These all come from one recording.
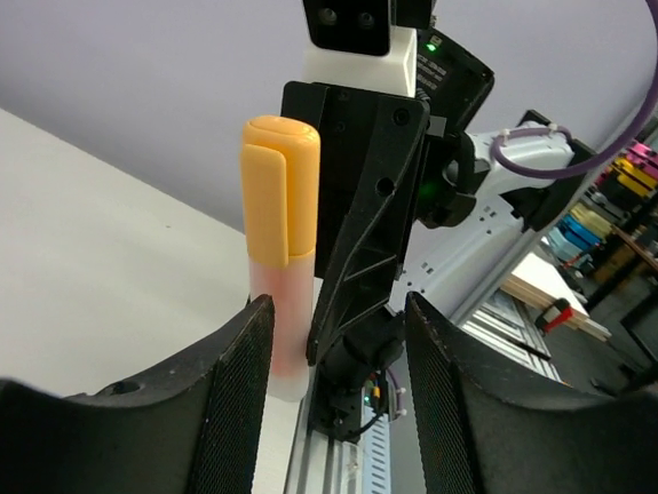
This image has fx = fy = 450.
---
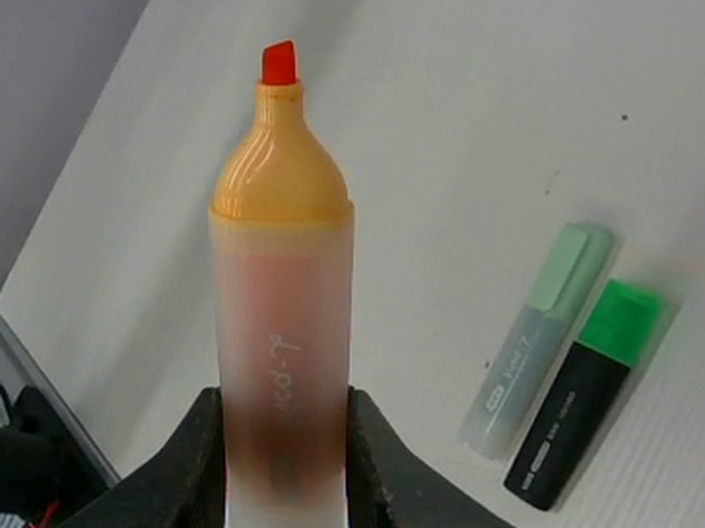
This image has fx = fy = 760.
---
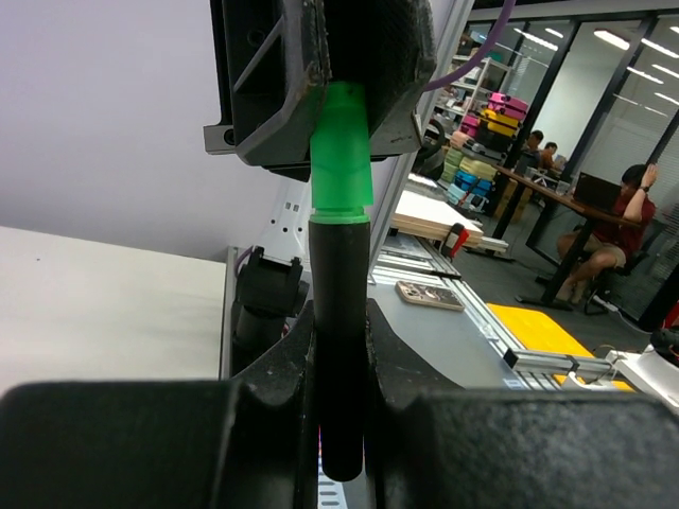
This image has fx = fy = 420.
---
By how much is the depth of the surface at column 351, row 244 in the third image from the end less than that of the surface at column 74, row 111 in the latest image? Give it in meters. 0.484
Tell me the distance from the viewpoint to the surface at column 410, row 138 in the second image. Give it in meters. 0.466
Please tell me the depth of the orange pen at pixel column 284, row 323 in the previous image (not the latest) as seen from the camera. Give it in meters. 0.123
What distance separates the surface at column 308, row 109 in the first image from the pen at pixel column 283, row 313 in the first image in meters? 0.104
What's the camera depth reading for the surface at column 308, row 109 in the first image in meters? 0.210
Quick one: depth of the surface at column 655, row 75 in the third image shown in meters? 4.055
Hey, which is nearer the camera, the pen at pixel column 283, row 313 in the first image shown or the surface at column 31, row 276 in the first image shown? pen at pixel column 283, row 313 in the first image shown
